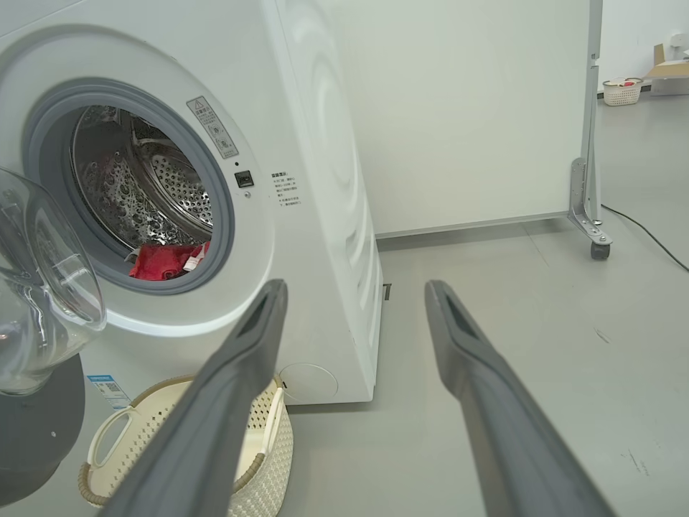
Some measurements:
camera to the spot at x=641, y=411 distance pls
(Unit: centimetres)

54.1cm.

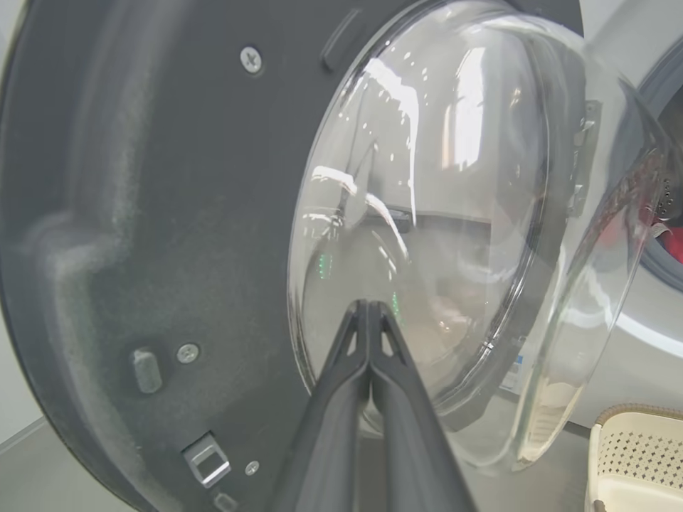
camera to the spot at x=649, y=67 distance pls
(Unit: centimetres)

30.9cm.

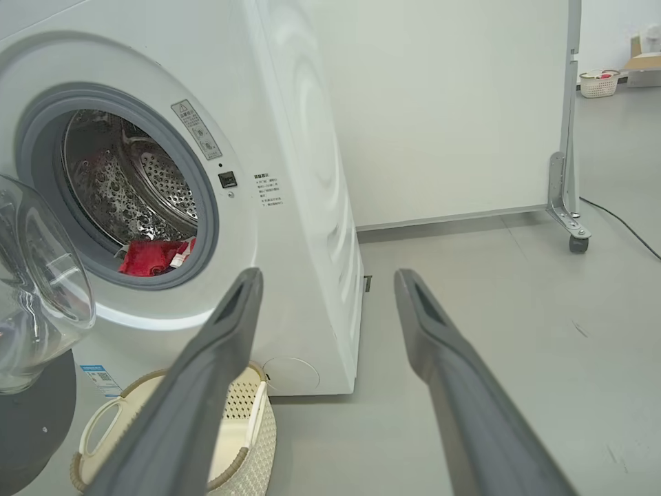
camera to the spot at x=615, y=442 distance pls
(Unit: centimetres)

48.9cm.

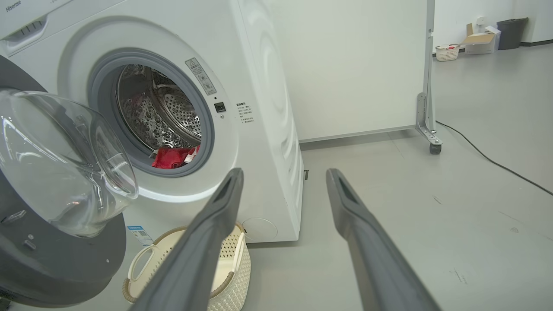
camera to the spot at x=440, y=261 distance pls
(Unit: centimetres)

52.6cm.

